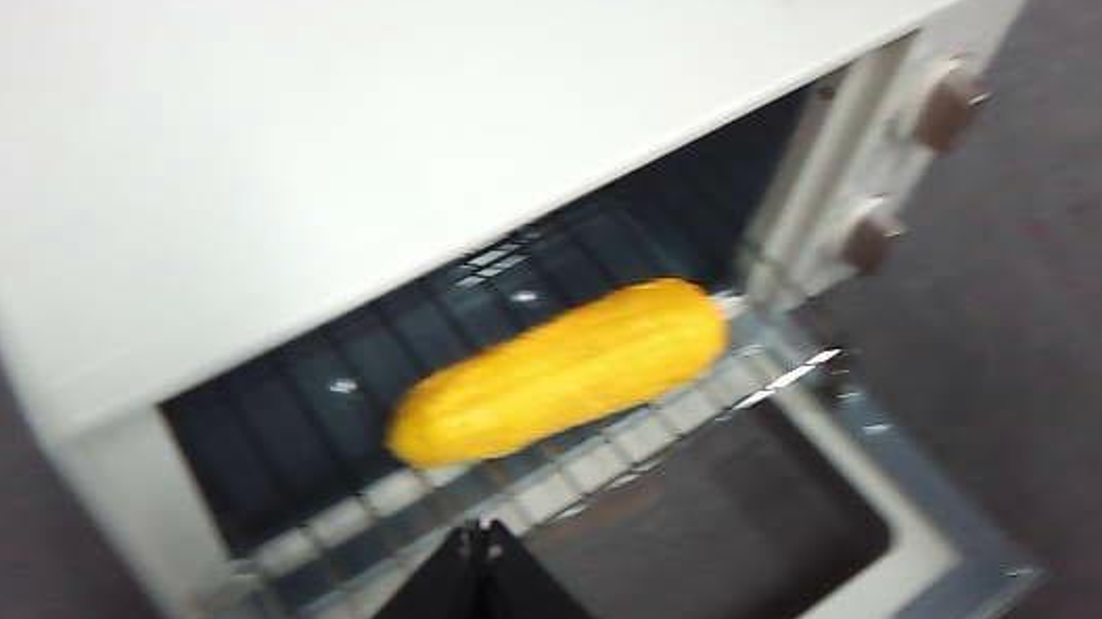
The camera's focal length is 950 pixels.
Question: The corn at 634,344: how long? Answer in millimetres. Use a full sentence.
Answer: Judging from the image, the corn at 634,344 is about 136 millimetres long.

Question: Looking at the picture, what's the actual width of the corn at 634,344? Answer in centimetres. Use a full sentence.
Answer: The corn at 634,344 is approximately 3.9 centimetres in width.

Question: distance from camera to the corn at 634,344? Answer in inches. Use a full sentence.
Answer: The estimated depth of the corn at 634,344 from the camera is 13.8 inches.

